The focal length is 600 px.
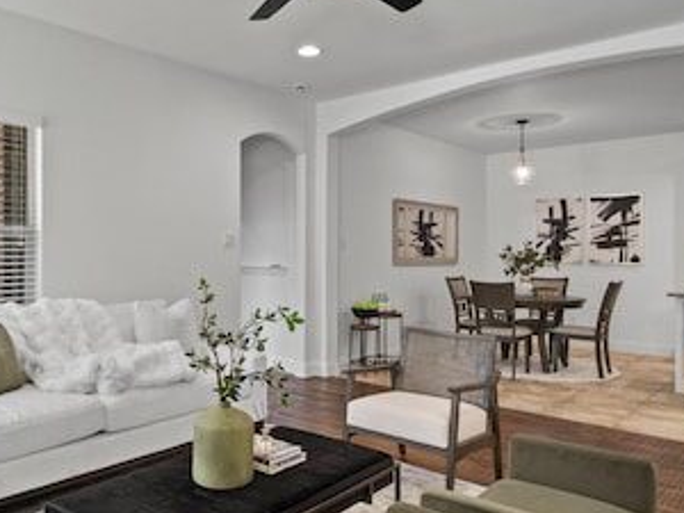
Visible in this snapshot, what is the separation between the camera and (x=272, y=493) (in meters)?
2.07

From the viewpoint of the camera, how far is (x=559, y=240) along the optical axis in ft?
29.3

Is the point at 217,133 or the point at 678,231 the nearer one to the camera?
the point at 217,133

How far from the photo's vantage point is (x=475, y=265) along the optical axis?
30.7ft

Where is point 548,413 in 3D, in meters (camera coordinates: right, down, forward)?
(1.56, 1.23, 5.12)

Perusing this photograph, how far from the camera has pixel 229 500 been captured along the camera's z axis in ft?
6.53

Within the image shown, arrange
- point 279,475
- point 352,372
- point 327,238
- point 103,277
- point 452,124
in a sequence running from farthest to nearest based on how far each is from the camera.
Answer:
point 452,124, point 327,238, point 103,277, point 352,372, point 279,475

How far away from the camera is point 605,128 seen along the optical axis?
778 cm

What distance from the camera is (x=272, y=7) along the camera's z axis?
9.03 ft

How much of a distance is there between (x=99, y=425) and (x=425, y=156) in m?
5.97

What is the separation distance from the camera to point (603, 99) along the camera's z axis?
6341 millimetres

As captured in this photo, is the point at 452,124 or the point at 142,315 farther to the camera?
the point at 452,124

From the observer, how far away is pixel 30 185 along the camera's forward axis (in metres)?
3.71

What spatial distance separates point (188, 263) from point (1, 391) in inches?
83.8

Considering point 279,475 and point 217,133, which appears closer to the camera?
point 279,475

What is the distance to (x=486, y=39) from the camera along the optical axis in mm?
4469

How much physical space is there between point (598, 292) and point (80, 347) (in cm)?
729

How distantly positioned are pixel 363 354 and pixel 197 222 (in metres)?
2.56

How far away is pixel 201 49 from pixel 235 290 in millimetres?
2042

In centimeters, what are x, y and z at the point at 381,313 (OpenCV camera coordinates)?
(35, 58, 635)

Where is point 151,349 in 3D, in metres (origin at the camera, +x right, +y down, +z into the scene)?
(-1.09, 0.53, 3.29)

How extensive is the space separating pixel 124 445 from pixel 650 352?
723 cm

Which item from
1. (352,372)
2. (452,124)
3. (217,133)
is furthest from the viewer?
(452,124)
